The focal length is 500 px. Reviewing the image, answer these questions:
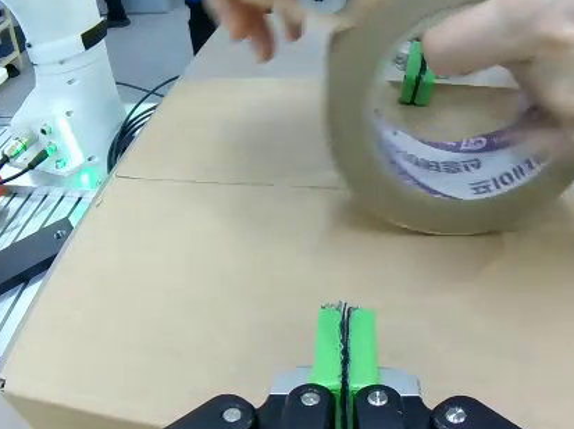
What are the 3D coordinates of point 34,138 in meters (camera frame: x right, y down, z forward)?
(-0.367, -0.107, 0.662)

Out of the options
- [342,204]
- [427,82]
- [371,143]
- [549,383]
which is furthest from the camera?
[427,82]

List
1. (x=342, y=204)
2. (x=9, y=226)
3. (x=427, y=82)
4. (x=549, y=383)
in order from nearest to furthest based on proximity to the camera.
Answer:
1. (x=549, y=383)
2. (x=342, y=204)
3. (x=427, y=82)
4. (x=9, y=226)

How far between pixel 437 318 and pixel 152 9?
382.8 centimetres

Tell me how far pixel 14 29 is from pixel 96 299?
4080 millimetres

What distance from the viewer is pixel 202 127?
0.29 m

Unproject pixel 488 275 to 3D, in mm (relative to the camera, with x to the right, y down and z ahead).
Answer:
(80, 25, 190)

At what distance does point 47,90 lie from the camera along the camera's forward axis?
62.5 cm

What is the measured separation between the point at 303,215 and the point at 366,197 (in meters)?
0.04

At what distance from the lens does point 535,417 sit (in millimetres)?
141

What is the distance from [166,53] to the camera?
2853 mm

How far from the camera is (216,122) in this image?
0.29 meters

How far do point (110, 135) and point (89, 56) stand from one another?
0.12 meters

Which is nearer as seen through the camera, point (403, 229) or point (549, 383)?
point (549, 383)

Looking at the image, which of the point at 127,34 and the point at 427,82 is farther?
the point at 127,34

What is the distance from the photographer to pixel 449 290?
185 millimetres

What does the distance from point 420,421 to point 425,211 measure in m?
0.12

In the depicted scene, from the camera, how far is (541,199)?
0.19 meters

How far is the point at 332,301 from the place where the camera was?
18.7cm

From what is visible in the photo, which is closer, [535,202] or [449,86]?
[535,202]

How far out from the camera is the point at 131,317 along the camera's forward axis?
0.607 feet

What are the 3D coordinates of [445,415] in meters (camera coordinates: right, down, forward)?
(0.032, 0.041, 0.093)

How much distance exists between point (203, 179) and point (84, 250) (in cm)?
6.9
